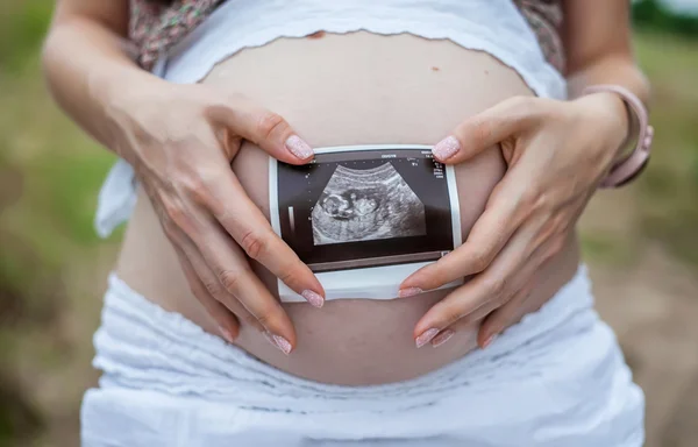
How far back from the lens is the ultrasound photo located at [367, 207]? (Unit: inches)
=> 22 inches
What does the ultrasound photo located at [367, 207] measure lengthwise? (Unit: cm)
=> 11 centimeters
